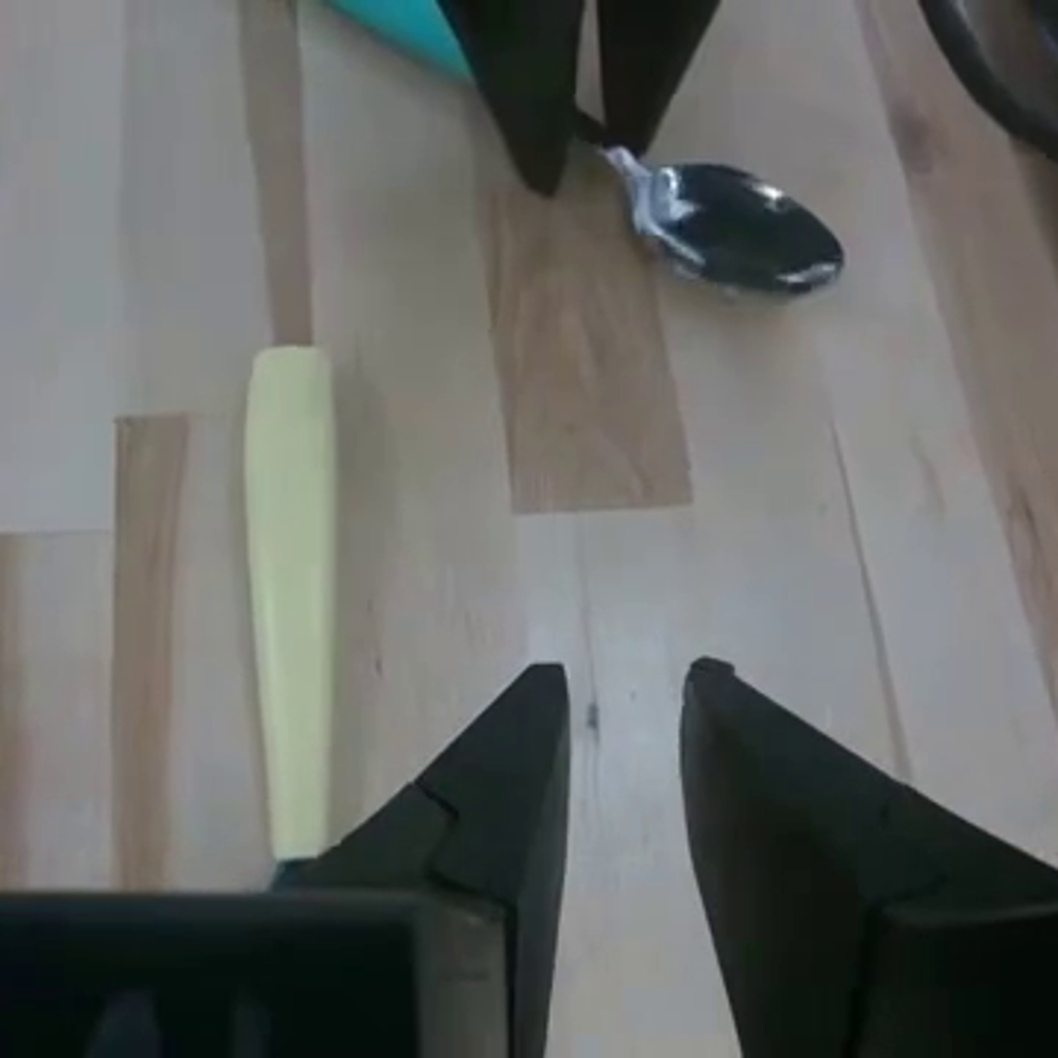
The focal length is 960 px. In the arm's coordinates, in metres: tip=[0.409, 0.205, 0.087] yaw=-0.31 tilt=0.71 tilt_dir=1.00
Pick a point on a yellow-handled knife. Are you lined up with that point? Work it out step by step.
Yellow-handled knife: at (289, 592)
Spot straight below the gripper: (481, 767)
Error right in the picture ≈ -0.042 m
Error up in the picture ≈ 0.034 m
Picture right, in the arm's axes = (cos(yaw), sin(yaw)) = (cos(-0.31), sin(-0.31)) = (0.952, -0.305)
Picture up, in the arm's axes = (-sin(yaw), cos(yaw)) = (0.305, 0.952)
Move = error right × picture right + error up × picture up = -0.042 × (0.952, -0.305) + 0.034 × (0.305, 0.952) = (-0.030, 0.045) m
New position = tip + move = (0.409, 0.205) + (-0.030, 0.045) = (0.379, 0.250) m
Distance to move = √((-0.030)² + 0.045²) = 0.054 m
Lined up (within 0.02 m)? 0.054 ≥ 0.02, so no
